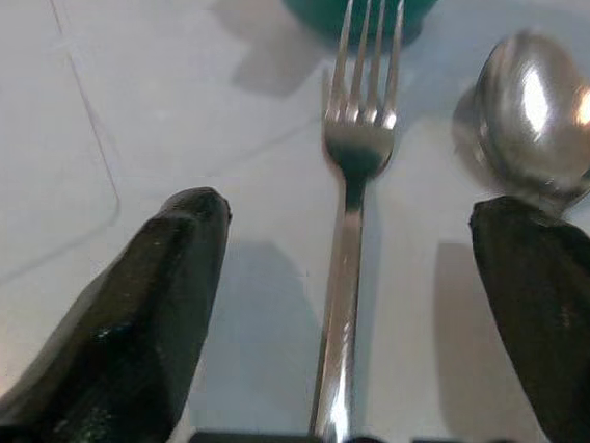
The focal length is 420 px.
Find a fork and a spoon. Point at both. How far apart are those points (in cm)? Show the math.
Fork: pixel (356, 152), depth ~ 13.6 cm
Spoon: pixel (535, 121), depth ~ 12.5 cm
Offset in the image plane ~ 5.3 cm
Depth offset = 13.6 - 12.5 = 1.1 cm
Distance = sqrt(offset in the image plane**2 + depth offset**2) = sqrt(5.3**2 + 1.1**2) = 5.4 cm
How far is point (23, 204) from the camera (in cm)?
12.4
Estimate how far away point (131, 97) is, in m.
0.158
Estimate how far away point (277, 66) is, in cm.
17.1
